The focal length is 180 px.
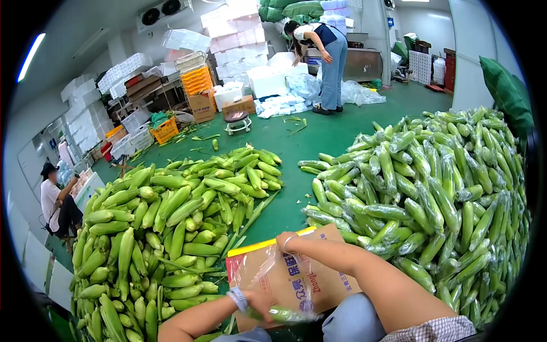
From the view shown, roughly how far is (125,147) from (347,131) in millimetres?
3126

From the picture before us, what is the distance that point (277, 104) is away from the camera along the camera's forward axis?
2.136 meters

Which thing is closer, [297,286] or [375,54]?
[297,286]

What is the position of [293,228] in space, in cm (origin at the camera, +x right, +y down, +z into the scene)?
(11.2, 29.0, 85.7)

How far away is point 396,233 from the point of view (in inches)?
18.34

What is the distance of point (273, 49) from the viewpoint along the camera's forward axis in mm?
3758

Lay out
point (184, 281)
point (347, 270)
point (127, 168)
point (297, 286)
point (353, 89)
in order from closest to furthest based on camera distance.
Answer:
1. point (347, 270)
2. point (297, 286)
3. point (184, 281)
4. point (127, 168)
5. point (353, 89)

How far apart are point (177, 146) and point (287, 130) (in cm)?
136.7

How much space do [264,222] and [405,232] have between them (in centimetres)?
70.4

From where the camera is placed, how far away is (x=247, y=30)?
9.102 feet

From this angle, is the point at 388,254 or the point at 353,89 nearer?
the point at 388,254

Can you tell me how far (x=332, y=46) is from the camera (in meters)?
1.282

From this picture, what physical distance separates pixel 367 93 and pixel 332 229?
7.849ft

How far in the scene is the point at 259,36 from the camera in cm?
295.7

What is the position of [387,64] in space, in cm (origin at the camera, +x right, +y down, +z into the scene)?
(232.0, -213.5, 243.4)

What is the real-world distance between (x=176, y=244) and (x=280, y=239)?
47.0cm

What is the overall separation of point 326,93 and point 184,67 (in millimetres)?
1999

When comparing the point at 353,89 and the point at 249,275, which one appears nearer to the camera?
the point at 249,275

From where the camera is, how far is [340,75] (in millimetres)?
1582

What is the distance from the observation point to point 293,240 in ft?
1.525

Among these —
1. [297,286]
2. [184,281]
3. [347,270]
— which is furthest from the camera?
[184,281]

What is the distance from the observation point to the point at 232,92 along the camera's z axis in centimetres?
238.1

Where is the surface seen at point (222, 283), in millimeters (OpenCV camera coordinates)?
(-219, 505, 646)
